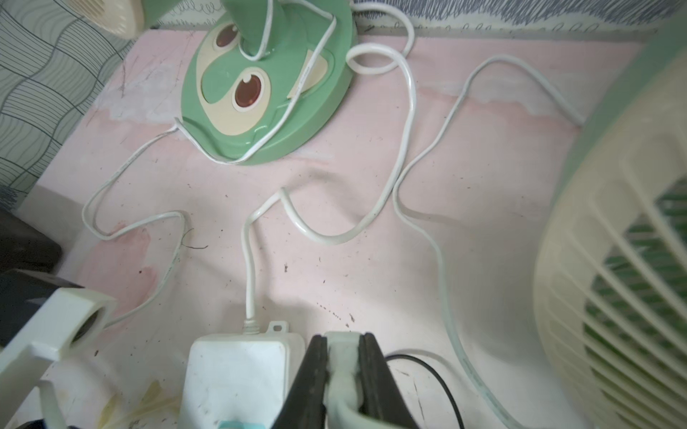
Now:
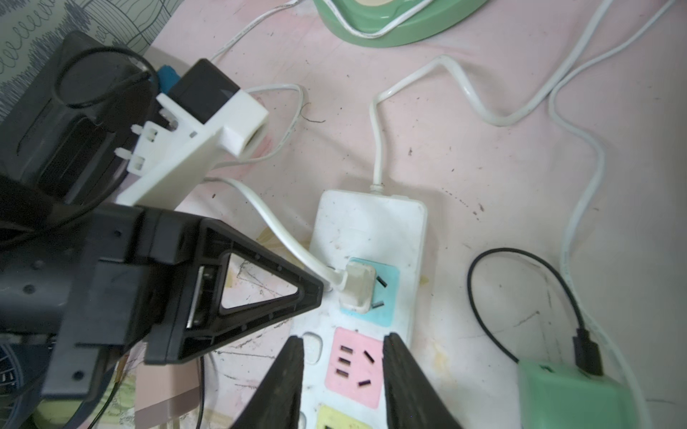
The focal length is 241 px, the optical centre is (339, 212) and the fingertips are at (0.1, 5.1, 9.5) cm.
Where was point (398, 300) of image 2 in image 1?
out of view
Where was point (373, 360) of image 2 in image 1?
out of view
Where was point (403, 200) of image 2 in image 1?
[266, 340]
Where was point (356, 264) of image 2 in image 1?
[225, 428]
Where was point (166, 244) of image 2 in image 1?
out of view
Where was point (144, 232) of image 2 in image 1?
out of view
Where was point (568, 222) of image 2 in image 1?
[432, 319]
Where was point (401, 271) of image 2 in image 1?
[268, 428]
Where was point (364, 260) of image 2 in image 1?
[232, 423]
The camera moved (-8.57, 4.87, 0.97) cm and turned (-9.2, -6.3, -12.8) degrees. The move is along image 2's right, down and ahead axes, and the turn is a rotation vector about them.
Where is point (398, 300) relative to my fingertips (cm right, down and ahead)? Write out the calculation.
Match in image 1: out of view, so can't triangulate
Depth by eye ≈ 14.8 cm
Right of the camera ≈ 3.6 cm
Down from the camera ≈ 5.1 cm
From the fingertips = (right, down, depth) - fingertips = (3.6, 5.1, 14.8) - (0.1, 5.1, 9.5) = (3.5, 0.0, 5.3) cm
Between the fingers? no
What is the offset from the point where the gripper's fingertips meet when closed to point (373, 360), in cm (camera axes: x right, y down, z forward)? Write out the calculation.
Match in image 1: out of view, so can't triangulate
Depth by eye ≈ 14.6 cm
Right of the camera ≈ 2.0 cm
Down from the camera ≈ 8.4 cm
From the fingertips = (right, down, depth) - fingertips = (2.0, 8.4, 14.6) - (0.1, 5.1, 9.5) = (1.9, 3.3, 5.1) cm
Between the fingers? no
